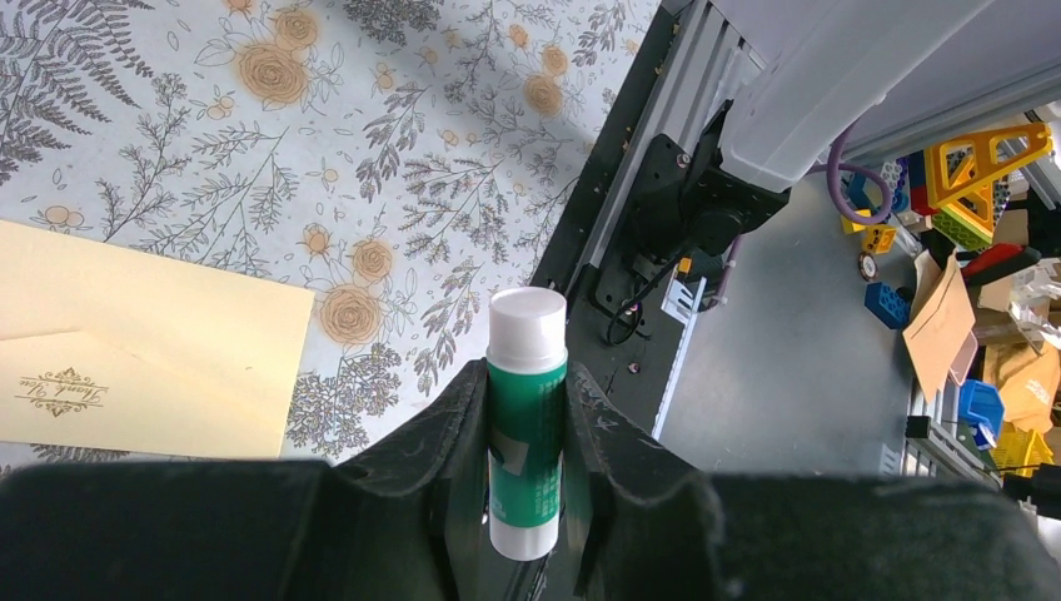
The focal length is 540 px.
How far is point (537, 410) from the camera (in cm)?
12.7
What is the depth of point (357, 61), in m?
0.39
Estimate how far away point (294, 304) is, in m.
0.34
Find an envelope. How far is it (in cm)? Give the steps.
Position in the image: (153, 341)
Opposite edges: (117, 449), (157, 257)
Span in the image = sqrt((157 - 117)^2 + (449 - 257)^2) = 196 px
Actual span ≈ 10.9 cm
Distance from the camera = focal length * actual span / span in the image = 540 * 10.9 / 196 = 30.0 cm
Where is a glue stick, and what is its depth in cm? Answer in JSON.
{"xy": [528, 309], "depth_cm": 12.0}
